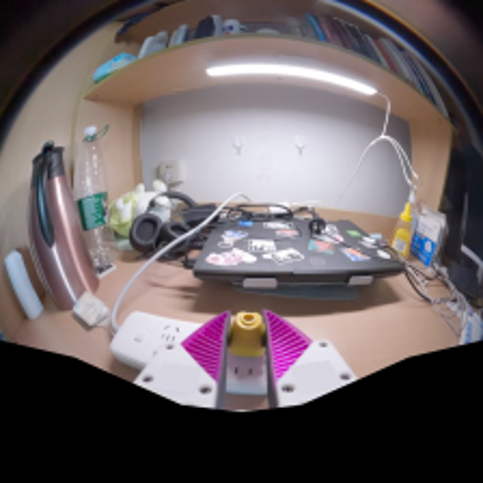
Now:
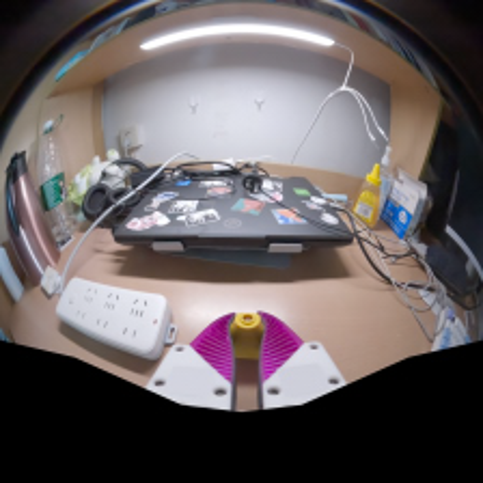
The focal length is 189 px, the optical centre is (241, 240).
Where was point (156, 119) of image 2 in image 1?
[199, 156]
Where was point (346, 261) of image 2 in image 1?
[395, 289]
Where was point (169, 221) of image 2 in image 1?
[255, 258]
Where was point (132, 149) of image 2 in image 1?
[173, 184]
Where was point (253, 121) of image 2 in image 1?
[294, 166]
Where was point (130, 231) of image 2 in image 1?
[213, 266]
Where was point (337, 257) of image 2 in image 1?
[389, 286]
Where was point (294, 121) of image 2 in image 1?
[330, 166]
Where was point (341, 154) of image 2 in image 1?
[370, 195]
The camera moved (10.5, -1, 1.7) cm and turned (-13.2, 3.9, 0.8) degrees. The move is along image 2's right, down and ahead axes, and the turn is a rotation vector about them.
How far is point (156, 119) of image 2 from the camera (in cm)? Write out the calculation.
In image 1: (199, 156)
Lens distortion: too large to triangulate
Depth by eye ≈ 51.6 cm
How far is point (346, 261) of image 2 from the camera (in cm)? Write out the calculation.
In image 1: (395, 289)
Lens distortion: too large to triangulate
Depth by eye ≈ 28.3 cm
